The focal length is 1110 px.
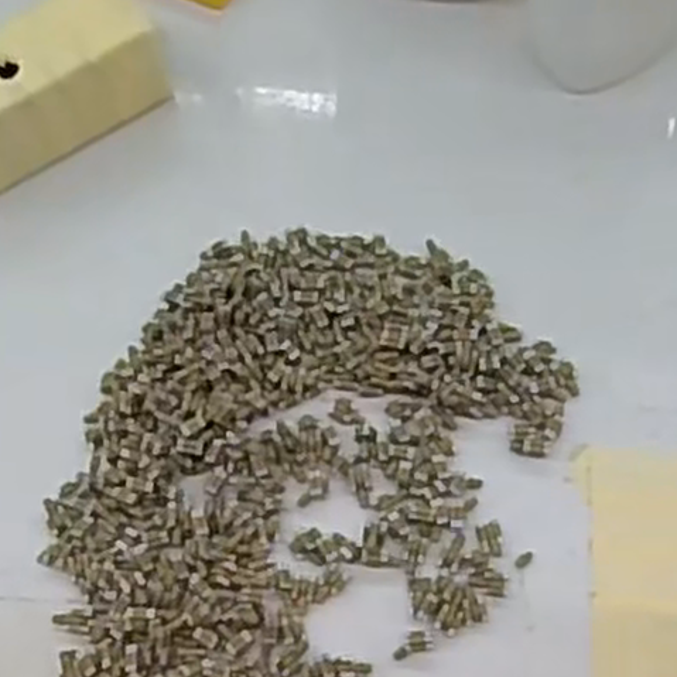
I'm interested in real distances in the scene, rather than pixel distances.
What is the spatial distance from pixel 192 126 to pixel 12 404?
0.089 m

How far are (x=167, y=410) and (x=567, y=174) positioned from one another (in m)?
0.119

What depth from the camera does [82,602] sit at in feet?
0.798

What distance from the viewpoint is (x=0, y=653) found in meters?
0.242

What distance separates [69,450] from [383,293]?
8.3 cm

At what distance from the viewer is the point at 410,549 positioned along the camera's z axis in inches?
9.57

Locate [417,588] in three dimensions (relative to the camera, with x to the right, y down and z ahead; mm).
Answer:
(17, 55, 239)

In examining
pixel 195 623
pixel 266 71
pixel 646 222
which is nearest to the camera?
pixel 195 623

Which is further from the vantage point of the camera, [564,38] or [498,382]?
[564,38]

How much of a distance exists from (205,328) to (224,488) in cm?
4.0

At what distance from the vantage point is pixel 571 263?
0.910 feet

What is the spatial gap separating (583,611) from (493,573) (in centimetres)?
2.1

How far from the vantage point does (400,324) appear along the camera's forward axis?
0.266 m

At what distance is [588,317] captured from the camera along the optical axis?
27.0 cm

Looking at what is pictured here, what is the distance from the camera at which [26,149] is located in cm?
28.4

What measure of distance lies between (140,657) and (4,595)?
0.122 feet

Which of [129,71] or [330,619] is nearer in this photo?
[330,619]

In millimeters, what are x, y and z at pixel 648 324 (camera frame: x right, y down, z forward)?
(76, -3, 268)

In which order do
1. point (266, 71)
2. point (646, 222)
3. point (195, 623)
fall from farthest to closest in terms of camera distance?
point (266, 71)
point (646, 222)
point (195, 623)

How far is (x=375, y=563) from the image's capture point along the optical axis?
0.794 ft

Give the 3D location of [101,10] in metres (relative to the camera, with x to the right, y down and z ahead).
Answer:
(-0.058, -0.080, 0.285)

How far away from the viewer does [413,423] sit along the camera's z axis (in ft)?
0.838

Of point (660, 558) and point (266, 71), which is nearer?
point (660, 558)
